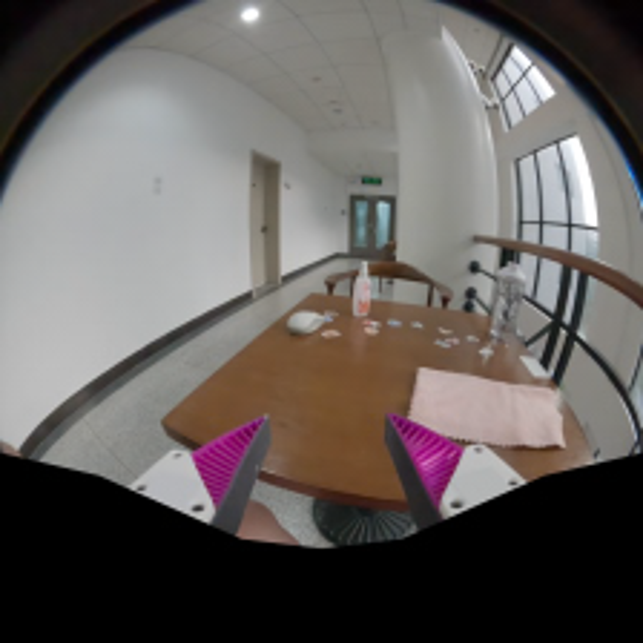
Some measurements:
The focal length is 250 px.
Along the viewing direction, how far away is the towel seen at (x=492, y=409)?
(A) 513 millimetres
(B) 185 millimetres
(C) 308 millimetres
(C)
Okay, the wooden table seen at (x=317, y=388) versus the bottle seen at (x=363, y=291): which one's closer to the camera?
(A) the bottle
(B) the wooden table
(B)
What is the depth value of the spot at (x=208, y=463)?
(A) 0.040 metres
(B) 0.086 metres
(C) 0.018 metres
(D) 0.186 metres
(B)
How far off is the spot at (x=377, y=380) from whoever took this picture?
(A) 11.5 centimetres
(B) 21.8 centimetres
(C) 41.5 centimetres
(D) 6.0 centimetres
(C)
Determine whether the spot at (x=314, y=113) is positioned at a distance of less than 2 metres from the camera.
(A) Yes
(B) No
(B)
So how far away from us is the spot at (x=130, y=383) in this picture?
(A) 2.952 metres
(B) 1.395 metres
(B)
